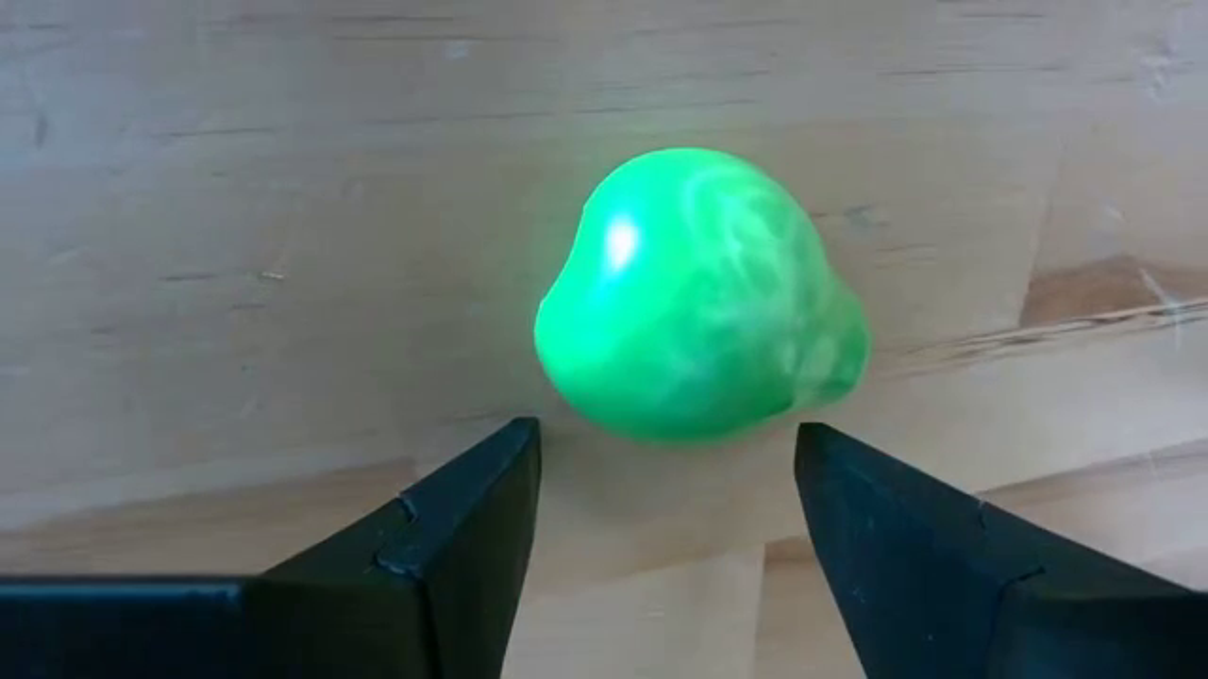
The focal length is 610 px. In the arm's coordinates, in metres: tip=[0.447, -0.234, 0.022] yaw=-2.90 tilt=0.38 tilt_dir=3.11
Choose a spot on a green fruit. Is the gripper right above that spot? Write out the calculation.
Green fruit: pixel (703, 331)
Spot straight below the gripper: (652, 436)
Error right in the image ~ -0.004 m
Error up in the image ~ 0.031 m
Image right, in the arm's axes = (cos(yaw), sin(yaw)) = (cos(-2.90), sin(-2.90)) = (-0.971, -0.239)
Image up, in the arm's axes = (-sin(yaw), cos(yaw)) = (0.239, -0.971)
Move = error right * image right + error up * image up = -0.004 * (-0.971, -0.239) + 0.031 * (0.239, -0.971) = (0.011, -0.029) m
New position = tip + move = (0.447, -0.234) + (0.011, -0.029) = (0.458, -0.263) m
Distance to move = sqrt(0.011**2 + (-0.029)**2) = 0.031 m
Lined up (within 0.02 m)? 0.031 >= 0.02, so no
